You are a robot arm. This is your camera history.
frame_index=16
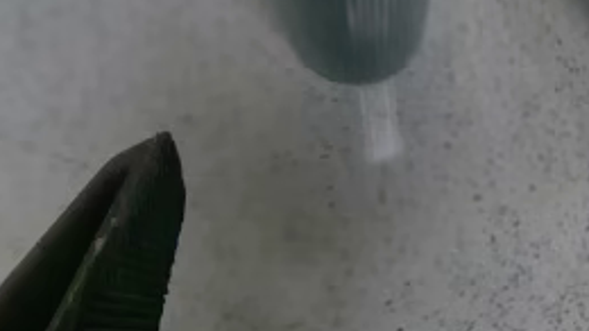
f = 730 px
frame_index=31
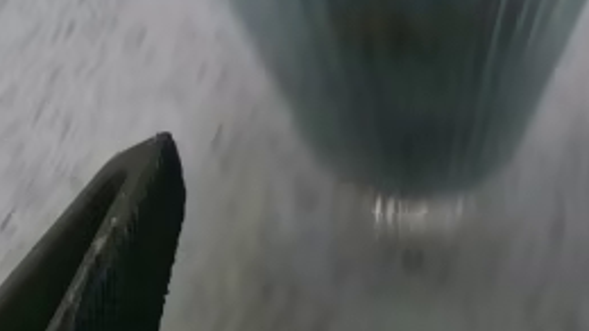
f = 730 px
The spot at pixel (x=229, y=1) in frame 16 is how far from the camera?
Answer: ~41.3 cm
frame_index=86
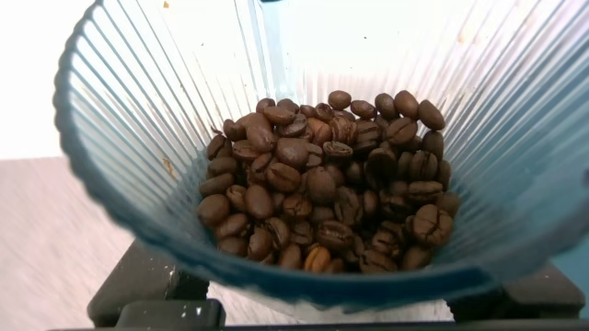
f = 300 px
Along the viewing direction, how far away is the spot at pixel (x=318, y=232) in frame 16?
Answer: ~36.4 cm
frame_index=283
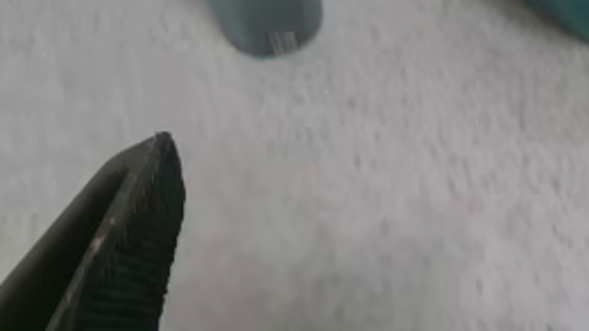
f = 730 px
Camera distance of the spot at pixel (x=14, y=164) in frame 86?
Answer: ~46.0 cm
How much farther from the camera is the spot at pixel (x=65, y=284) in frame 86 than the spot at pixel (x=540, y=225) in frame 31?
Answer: 10.3 cm
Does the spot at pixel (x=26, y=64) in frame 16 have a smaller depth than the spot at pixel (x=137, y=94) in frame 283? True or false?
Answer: true
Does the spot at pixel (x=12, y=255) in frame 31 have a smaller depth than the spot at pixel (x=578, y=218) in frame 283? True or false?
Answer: true
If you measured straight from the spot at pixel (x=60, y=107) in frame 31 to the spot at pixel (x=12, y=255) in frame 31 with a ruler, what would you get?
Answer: ~4.7 cm
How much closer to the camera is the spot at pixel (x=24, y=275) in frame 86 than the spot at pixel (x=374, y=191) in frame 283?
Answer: 12.4 cm
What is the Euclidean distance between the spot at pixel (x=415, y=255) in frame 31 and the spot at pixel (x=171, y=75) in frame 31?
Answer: ~9.4 cm
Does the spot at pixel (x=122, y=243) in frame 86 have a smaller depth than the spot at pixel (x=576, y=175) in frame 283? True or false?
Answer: true
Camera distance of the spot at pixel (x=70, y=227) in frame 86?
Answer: ~34.3 cm
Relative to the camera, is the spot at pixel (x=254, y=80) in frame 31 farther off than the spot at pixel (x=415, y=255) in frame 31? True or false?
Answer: true
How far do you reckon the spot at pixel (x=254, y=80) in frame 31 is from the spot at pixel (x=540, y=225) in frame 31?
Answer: ~9.6 cm
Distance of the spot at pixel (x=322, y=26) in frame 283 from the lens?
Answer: ~52.2 cm
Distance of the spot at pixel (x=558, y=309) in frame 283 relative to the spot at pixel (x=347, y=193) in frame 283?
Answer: ~14.3 cm
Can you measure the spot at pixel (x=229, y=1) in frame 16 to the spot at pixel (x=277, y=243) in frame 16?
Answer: ~13.9 cm
